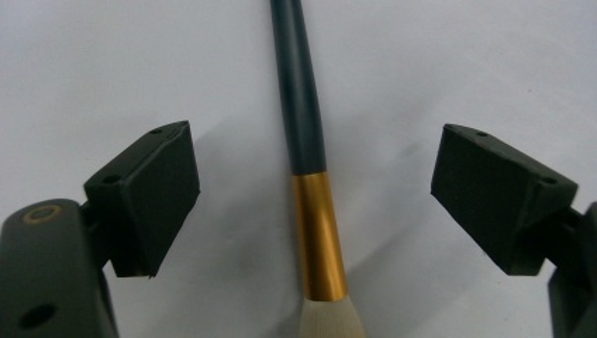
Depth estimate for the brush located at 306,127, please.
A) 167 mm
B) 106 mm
B
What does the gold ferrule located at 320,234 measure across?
14 mm
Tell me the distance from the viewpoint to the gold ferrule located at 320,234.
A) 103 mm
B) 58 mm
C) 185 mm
A
